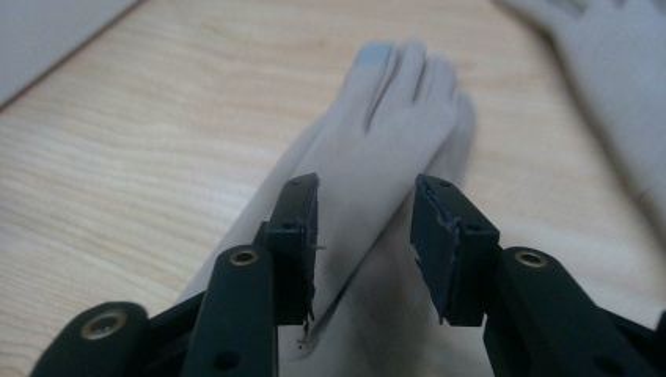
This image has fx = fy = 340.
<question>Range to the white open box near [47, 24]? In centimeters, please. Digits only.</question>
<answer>22.1</answer>
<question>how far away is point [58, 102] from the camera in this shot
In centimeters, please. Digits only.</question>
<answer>21.0</answer>
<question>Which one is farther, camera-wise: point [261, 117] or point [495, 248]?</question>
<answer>point [261, 117]</answer>
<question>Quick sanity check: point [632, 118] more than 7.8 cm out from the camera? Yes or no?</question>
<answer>Yes</answer>
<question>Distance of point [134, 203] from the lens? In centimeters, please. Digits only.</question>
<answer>16.1</answer>
